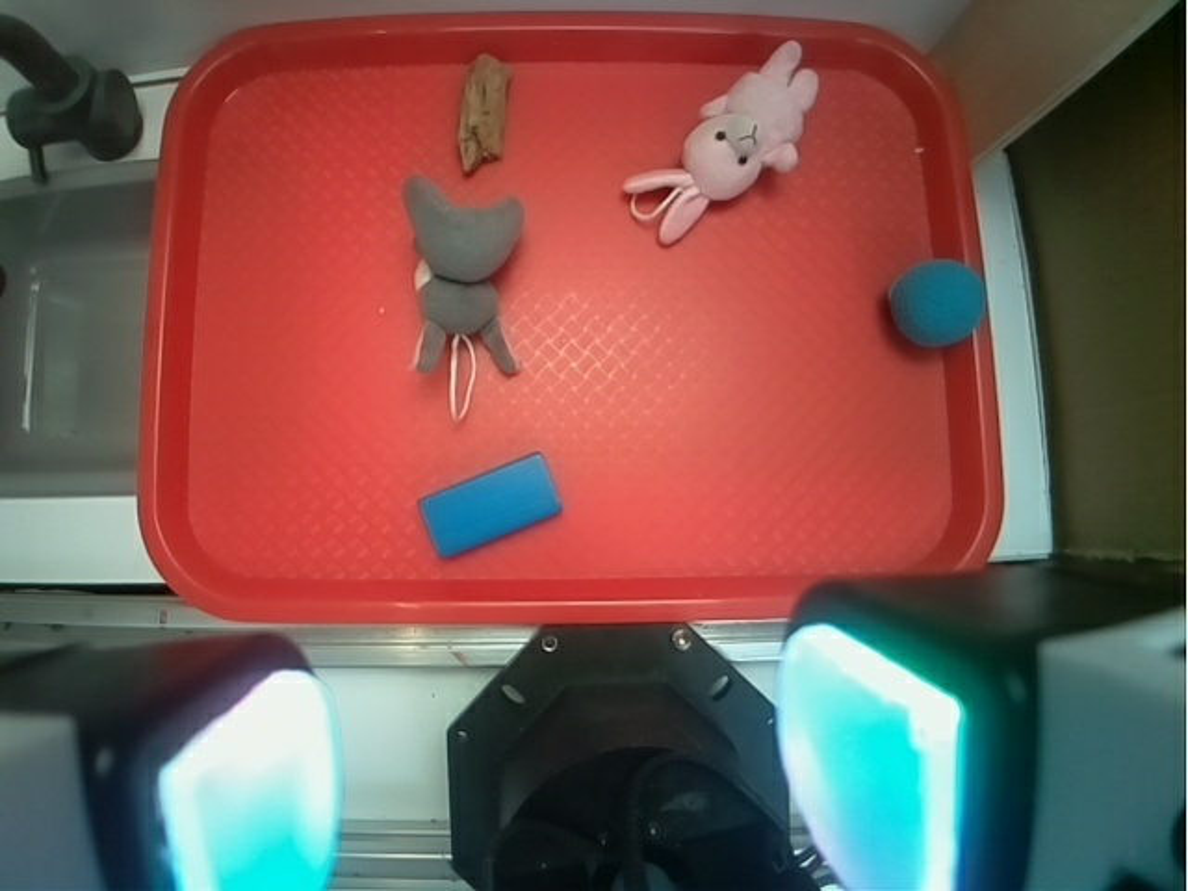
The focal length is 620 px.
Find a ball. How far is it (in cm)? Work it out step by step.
Pixel: (936, 303)
Endpoints: (888, 303), (984, 303)
Span in the image = 984 - 888 = 96 px
Physical span ≈ 4.5 cm
Distance from the camera = focal length · physical span / span in the image = 620 · 4.5 / 96 = 29.1 cm
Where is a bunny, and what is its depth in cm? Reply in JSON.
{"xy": [728, 145], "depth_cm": 29.3}
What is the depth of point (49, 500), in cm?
30.5
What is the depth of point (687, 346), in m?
0.308
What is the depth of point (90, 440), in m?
0.308
